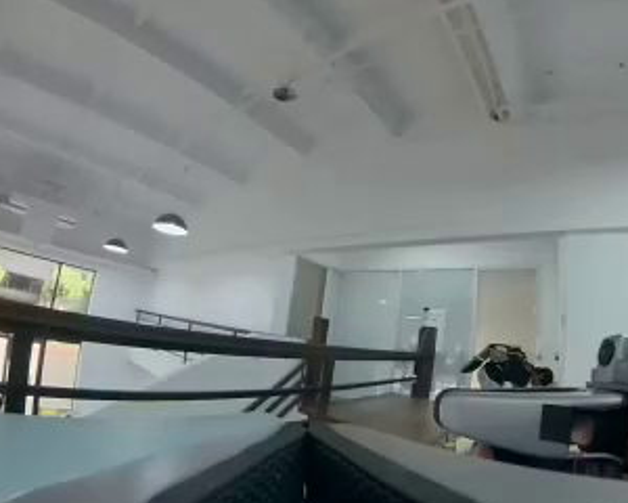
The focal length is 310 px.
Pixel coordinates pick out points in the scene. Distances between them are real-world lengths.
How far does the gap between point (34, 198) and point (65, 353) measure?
132.21 inches

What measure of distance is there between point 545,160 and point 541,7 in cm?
140.7

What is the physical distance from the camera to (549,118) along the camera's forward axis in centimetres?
272.5

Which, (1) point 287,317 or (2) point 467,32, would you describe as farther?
(1) point 287,317

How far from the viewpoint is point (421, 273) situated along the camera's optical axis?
4885mm

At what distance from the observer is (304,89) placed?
10.993 feet

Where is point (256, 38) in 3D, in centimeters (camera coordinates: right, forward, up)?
(-56.0, 282.8, 214.5)

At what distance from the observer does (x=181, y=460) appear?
73mm

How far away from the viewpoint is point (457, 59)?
2618mm

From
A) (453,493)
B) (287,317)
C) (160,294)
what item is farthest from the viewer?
(160,294)

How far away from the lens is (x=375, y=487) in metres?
0.067

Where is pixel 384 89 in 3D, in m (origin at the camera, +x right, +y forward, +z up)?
(0.768, 3.219, 1.770)

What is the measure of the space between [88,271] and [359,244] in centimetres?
570.4

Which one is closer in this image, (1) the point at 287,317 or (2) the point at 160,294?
(1) the point at 287,317

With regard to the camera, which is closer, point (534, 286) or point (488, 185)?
point (488, 185)

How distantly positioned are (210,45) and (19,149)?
3.958 metres

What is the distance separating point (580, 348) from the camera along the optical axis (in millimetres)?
2059

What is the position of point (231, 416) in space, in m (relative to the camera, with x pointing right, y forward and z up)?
(-0.292, 1.021, -0.586)

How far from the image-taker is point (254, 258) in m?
5.122

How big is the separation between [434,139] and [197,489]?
393.7 centimetres

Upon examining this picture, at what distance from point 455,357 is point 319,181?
3131mm

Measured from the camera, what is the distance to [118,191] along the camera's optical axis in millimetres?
5356

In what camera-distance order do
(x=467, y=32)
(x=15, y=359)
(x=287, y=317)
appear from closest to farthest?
(x=15, y=359) → (x=467, y=32) → (x=287, y=317)
